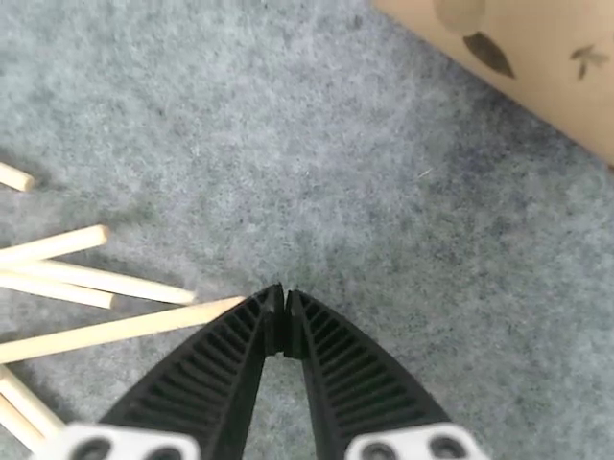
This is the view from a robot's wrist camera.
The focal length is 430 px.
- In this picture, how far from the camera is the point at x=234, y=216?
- 13.8 cm
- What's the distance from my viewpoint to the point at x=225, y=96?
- 14.3 cm
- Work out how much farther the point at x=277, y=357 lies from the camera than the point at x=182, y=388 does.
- 4.5 cm
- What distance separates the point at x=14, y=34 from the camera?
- 14.6 cm
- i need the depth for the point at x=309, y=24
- 14.4 cm
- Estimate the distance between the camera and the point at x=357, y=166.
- 13.9 cm
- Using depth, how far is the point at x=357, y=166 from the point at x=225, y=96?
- 4.9 cm
